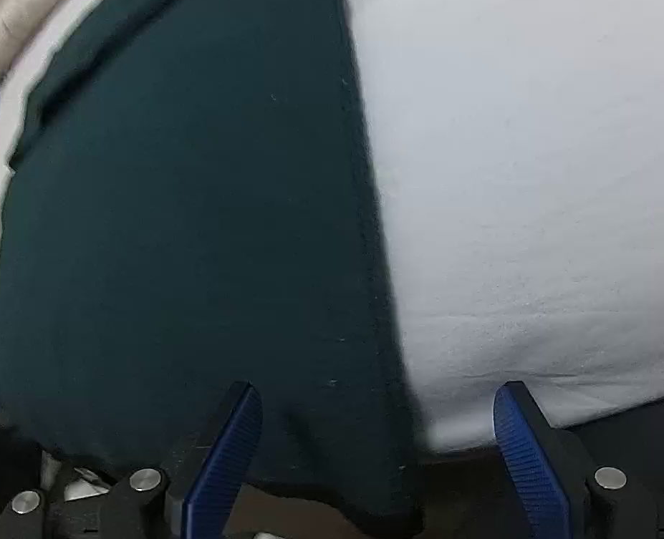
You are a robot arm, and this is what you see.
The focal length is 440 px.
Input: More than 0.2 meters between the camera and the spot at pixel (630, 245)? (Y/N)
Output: N
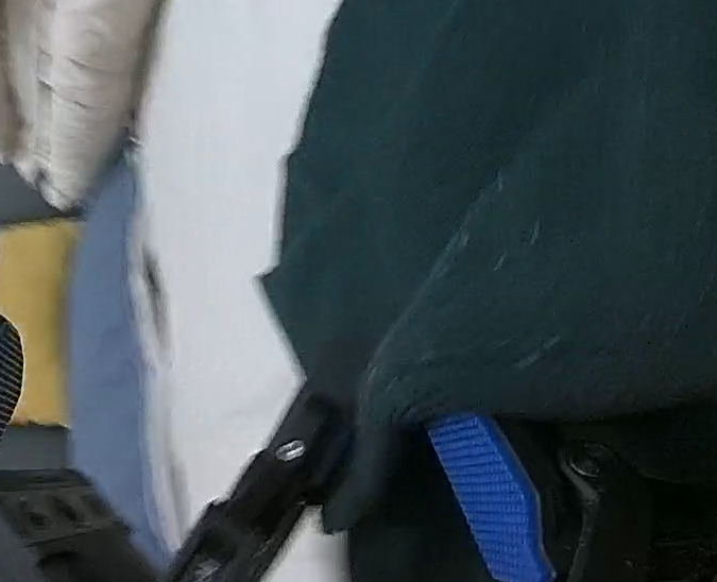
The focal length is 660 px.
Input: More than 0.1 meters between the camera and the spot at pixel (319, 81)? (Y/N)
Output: Y
